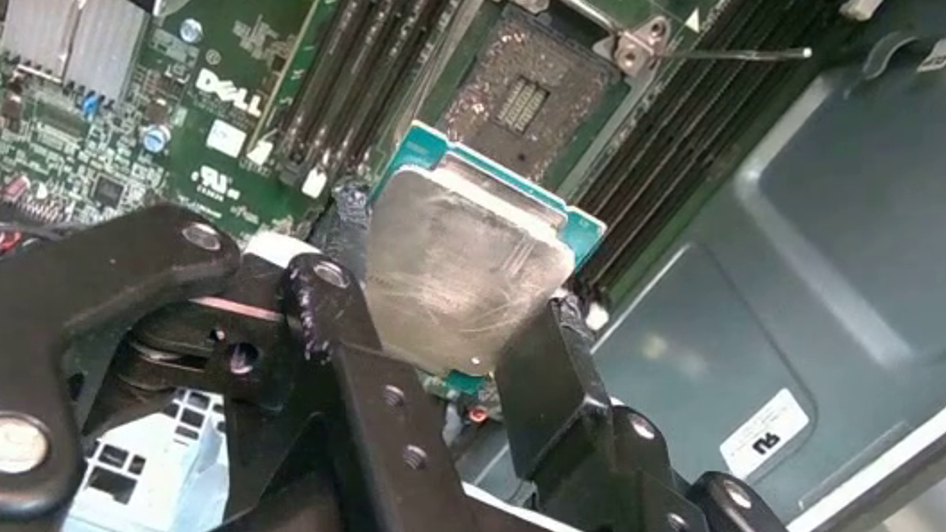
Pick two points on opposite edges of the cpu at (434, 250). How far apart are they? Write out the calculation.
Physical size ≈ 4.0 cm
Edge pixels: (370, 213), (534, 308)
Apparent size = √((534 - 370)² + (308 - 213)²) = 190 px
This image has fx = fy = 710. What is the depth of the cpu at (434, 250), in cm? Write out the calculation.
Distance = focal length × physical size / apparent size = 710 × 4.0 / 190 = 14.9 cm
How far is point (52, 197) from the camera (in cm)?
29.9
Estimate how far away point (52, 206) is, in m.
0.302
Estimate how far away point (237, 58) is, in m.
0.265
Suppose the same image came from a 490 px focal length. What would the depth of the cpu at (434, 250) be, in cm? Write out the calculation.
Distance = focal length × physical size / apparent size = 490 × 4.0 / 190 = 10.3 cm
